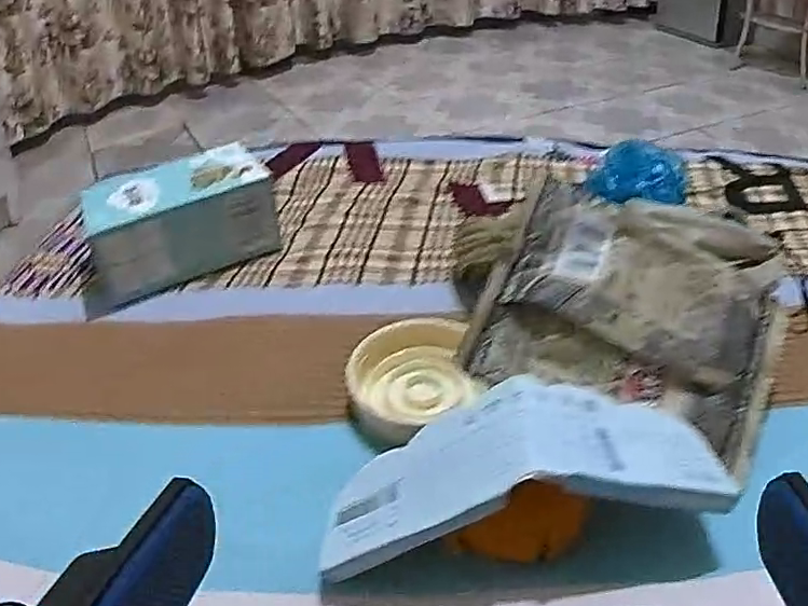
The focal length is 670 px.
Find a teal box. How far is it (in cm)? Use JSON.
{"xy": [161, 228], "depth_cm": 32.5}
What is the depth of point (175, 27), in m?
1.935
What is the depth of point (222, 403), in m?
0.273
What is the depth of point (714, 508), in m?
0.202
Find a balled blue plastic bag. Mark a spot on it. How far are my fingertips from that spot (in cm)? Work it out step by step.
Where the fingertips would meet: at (480, 471), depth ≈ 13.1 cm
Balled blue plastic bag: at (634, 168), depth ≈ 36.3 cm
Ahead = object depth - fingertip depth = 36.3 - 13.1 = 23.2 cm
Right of the fingertips ≈ 8.6 cm
Down from the fingertips ≈ -10.7 cm
Total distance = √(ahead² + right² + down²) = √(23.2² + 8.6² + (-10.7)²) = 27.0 cm
